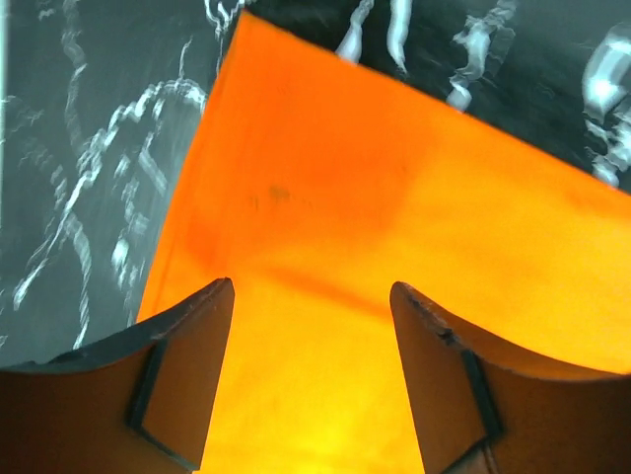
Depth comparison between the spot at pixel column 274, row 150 and the spot at pixel column 479, row 310: which is farther?
The spot at pixel column 479, row 310.

Depth comparison between the spot at pixel column 426, row 375 and the spot at pixel column 345, row 452: which is farther?
The spot at pixel column 345, row 452.

How far from the camera would you say the spot at pixel column 592, row 285 is?
Roughly 19.4cm.

Looking at this photo, what's the depth of the spot at pixel column 461, row 307?
Roughly 19.5cm.

What is the distance between the spot at pixel column 461, row 307 and the spot at pixel column 274, row 150, measured point to point?
Roughly 12.1cm.

Where along the depth axis is the spot at pixel column 310, row 280, counting from the camera?
Roughly 18.6cm.

